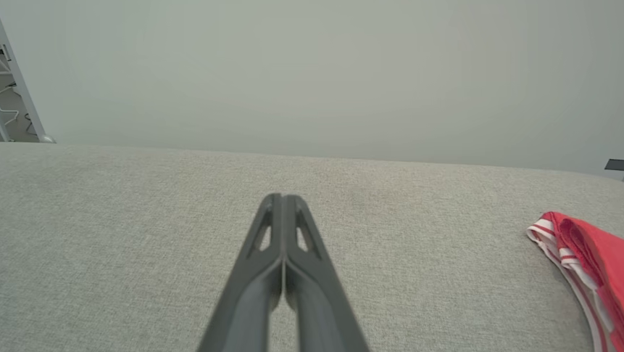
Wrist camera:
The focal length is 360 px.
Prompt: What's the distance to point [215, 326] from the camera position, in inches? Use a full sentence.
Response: Measured from the camera, point [215, 326] is 2.5 in away.

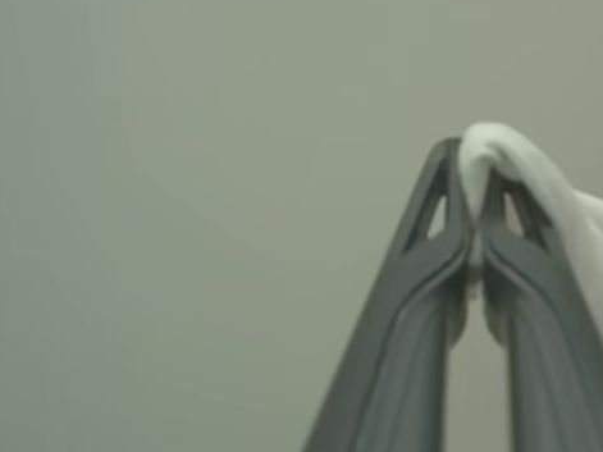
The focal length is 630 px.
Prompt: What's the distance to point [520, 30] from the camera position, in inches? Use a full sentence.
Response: Measured from the camera, point [520, 30] is 11.4 in away.

